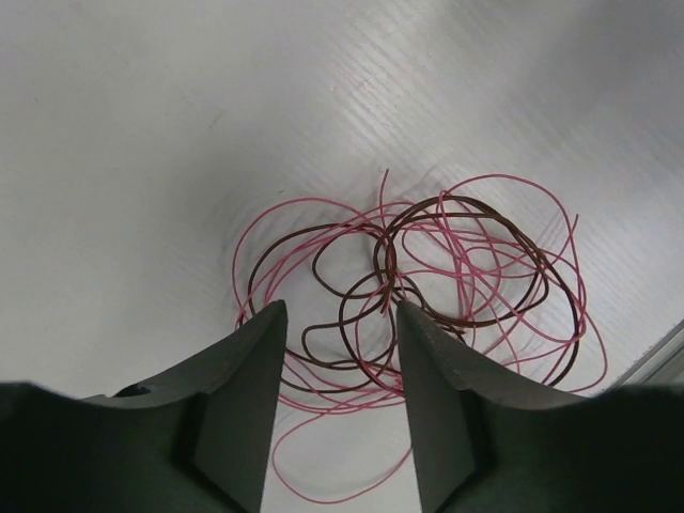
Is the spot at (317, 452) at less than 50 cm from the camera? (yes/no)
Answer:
Yes.
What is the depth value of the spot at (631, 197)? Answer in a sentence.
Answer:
It's 21.2 cm away.
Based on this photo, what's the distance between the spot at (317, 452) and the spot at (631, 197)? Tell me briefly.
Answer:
22.3 cm or so.
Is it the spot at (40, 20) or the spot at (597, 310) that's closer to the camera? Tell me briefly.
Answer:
Closer: the spot at (40, 20)
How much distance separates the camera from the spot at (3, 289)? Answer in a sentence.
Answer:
Its depth is about 20.6 cm.
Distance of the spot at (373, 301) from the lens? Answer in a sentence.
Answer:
It's roughly 22.0 cm from the lens.
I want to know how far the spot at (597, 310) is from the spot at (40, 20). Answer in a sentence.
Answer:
They're about 30.2 cm apart.
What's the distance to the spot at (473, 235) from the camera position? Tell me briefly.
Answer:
Somewhere near 21.2 cm.
